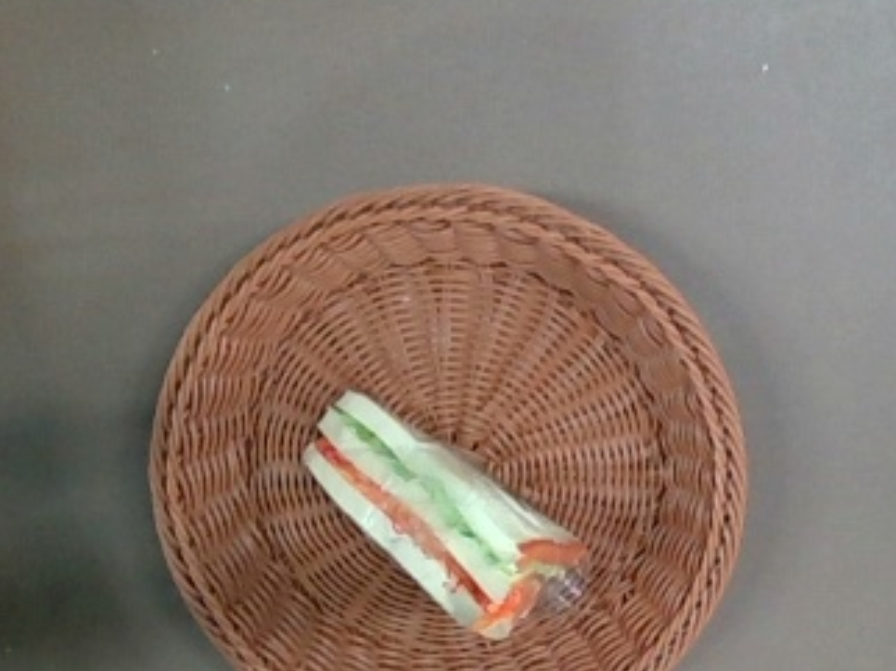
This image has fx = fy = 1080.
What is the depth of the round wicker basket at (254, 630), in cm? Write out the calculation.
Actual size: about 29.2 cm
Edge pixels: (148, 473), (747, 473)
Apparent size = 747 - 148 = 599 px
Depth = focal length * actual size / apparent size = 1080 * 29.2 / 599 = 52.6 cm
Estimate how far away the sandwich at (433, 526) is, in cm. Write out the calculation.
Actual size: about 5.7 cm
Edge pixels: (404, 568), (475, 468)
Apparent size = sqrt((475 - 404)^2 + (568 - 468)^2) = 123 px
Depth = focal length * actual size / apparent size = 1080 * 5.7 / 123 = 50.0 cm
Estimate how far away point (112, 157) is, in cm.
54.2
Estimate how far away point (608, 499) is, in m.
0.575
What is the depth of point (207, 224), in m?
0.551
